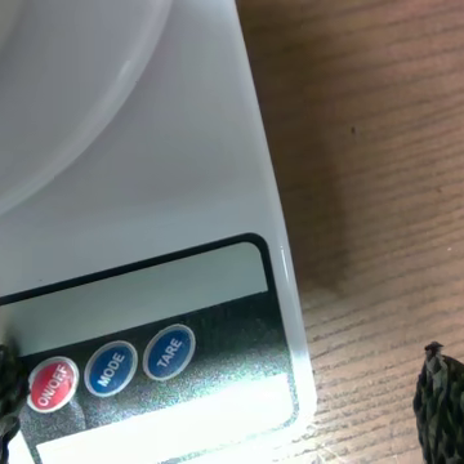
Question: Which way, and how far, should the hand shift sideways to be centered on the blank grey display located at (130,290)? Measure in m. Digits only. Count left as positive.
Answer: 0.020

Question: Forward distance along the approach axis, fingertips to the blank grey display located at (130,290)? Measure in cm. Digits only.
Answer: 1.0

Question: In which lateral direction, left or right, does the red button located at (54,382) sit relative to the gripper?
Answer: left

